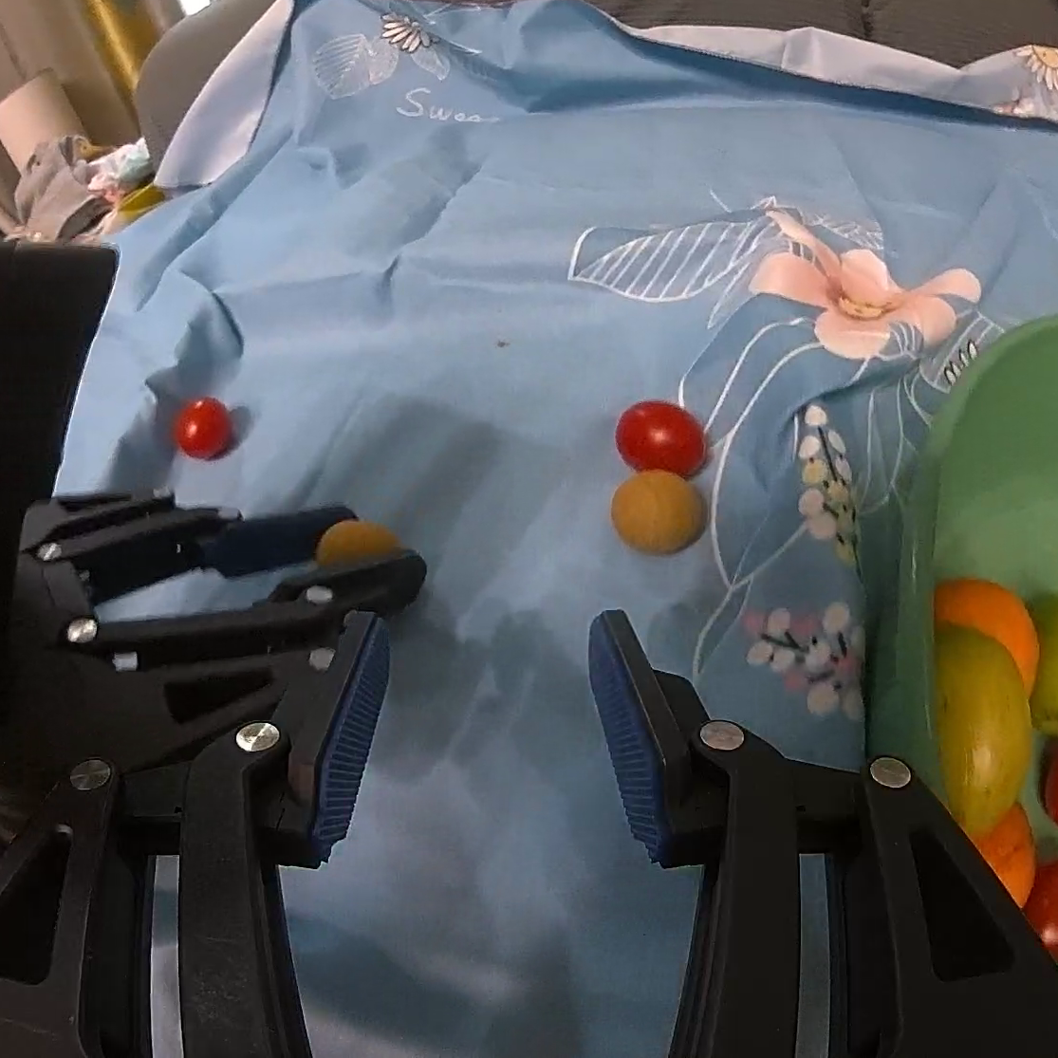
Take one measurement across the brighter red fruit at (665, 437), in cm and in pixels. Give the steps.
True span ≈ 3.0 cm
Opposite edges: (616, 430), (706, 444)
Span in pixels = √((706 − 616)² + (444 − 430)²) = 91 px
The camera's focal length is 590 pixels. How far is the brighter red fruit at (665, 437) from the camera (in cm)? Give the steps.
Depth = focal length × true span / span in pixels = 590 × 3.0 / 91 = 19.5 cm
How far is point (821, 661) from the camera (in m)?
0.114
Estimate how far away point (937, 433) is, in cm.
9.3
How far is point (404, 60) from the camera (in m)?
0.415
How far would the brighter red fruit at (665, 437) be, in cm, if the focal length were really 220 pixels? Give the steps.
Depth = focal length × true span / span in pixels = 220 × 3.0 / 91 = 7.3 cm
